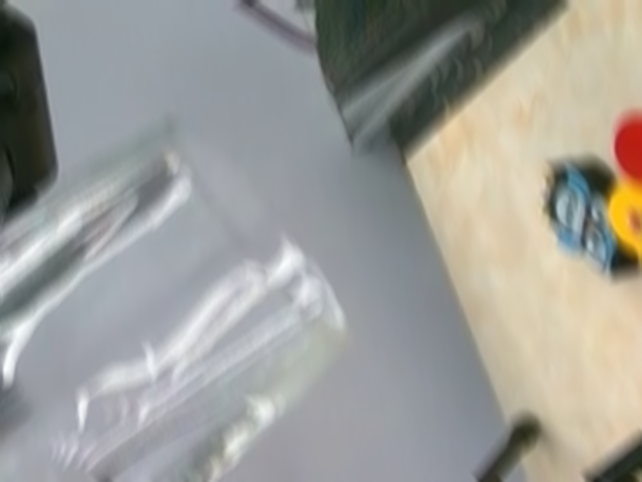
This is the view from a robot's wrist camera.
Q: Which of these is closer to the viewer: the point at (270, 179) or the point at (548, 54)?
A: point at (548, 54)
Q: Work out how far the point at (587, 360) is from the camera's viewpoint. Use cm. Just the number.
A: 71.6
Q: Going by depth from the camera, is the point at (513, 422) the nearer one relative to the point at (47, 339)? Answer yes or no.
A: no
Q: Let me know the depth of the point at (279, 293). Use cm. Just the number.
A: 19.4
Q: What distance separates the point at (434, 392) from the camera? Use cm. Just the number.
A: 88.8
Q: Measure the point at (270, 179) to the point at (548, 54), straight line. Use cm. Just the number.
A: 30.1
